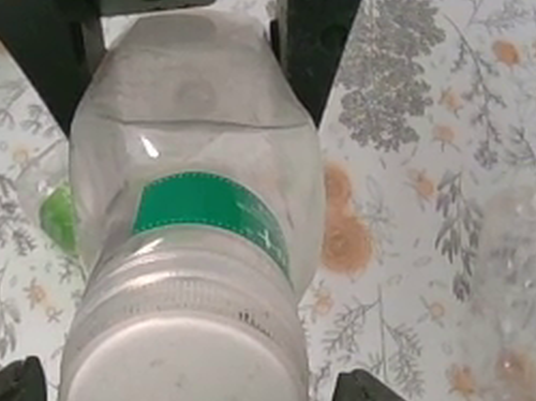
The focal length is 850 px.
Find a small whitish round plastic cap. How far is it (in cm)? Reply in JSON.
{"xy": [185, 367], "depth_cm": 12.6}
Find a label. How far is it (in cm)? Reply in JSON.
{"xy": [209, 200], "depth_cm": 15.9}
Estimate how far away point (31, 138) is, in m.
0.562
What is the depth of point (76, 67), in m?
0.227
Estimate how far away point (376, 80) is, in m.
0.613
